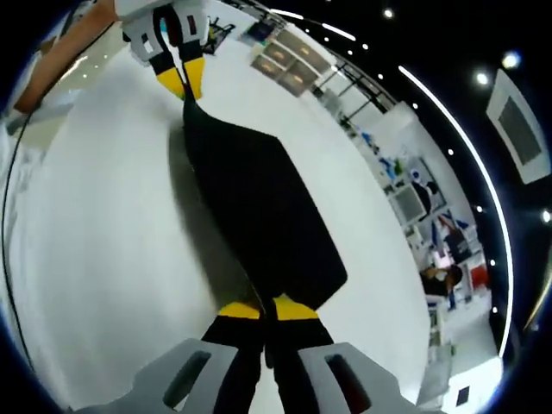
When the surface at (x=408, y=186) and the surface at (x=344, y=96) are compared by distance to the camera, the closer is the surface at (x=408, y=186).
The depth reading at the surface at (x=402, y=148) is 12.4 ft.
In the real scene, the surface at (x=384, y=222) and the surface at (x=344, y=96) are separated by 20.1 ft, point to point.
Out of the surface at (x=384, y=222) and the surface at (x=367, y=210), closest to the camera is the surface at (x=367, y=210).
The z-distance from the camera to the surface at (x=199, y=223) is 0.4 ft.
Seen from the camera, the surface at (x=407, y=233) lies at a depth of 6.4 ft.
